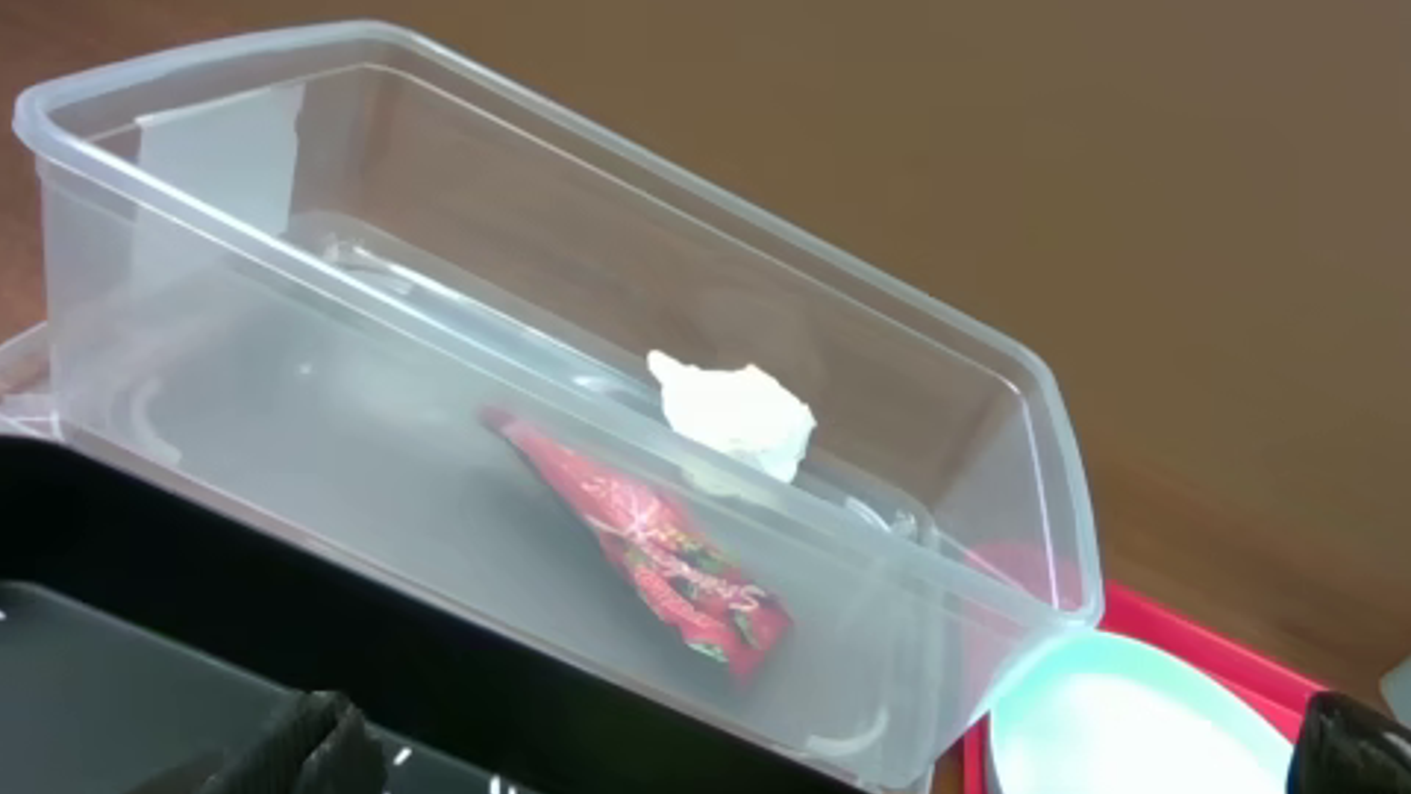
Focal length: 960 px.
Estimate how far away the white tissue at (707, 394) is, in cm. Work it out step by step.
True size ≈ 6.8 cm
Edge pixels: (652, 369), (806, 441)
Size in the image = √((806 − 652)² + (441 − 369)²) = 170 px
Distance = focal length × true size / size in the image = 960 × 6.8 / 170 = 38.4 cm
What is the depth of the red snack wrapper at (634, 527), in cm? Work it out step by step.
True size ≈ 9.9 cm
Edge pixels: (520, 417), (765, 655)
Size in the image = √((765 − 520)² + (655 − 417)²) = 342 px
Distance = focal length × true size / size in the image = 960 × 9.9 / 342 = 27.8 cm
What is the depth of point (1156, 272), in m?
0.602
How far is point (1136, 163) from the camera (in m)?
0.572
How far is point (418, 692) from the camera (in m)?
0.251
